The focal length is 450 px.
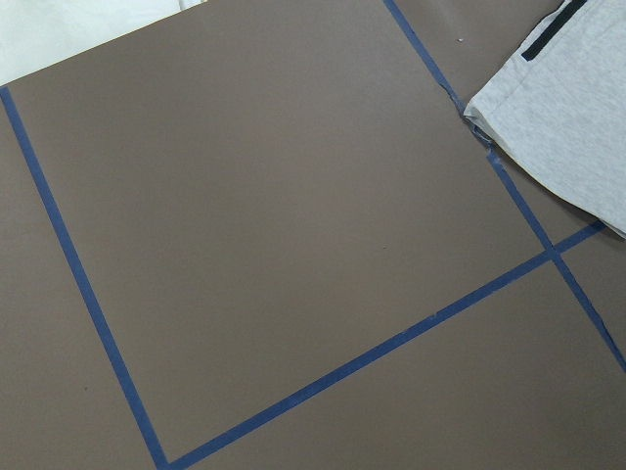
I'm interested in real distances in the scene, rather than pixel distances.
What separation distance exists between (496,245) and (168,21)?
40.7cm

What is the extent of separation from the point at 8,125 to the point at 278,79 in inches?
10.62

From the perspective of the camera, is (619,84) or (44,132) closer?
(44,132)

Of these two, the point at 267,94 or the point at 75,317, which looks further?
the point at 267,94

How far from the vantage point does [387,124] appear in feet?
1.520

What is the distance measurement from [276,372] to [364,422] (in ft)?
0.288

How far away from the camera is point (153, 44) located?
0.472m

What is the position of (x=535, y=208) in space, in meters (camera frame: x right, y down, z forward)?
(0.220, -0.029, 0.450)

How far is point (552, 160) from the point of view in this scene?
18.17 inches

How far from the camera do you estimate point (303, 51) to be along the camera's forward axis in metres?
0.479

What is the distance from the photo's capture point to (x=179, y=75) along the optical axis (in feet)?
1.526

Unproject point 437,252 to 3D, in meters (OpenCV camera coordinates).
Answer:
(0.119, 0.014, 0.435)

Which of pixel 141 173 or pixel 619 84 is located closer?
pixel 141 173

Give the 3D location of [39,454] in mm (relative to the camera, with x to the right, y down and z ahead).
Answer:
(-229, 182, 378)

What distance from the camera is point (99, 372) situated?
39.6 centimetres

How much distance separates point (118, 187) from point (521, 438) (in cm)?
43.4

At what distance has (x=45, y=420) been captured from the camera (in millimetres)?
385

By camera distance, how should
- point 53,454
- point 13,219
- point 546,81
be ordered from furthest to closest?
point 546,81
point 13,219
point 53,454

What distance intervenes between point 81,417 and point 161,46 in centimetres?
36.4

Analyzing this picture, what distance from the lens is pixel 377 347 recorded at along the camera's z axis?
412 millimetres

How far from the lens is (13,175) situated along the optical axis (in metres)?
0.433

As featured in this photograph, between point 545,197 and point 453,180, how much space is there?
94 mm

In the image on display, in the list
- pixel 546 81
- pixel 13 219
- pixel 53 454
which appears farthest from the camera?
pixel 546 81
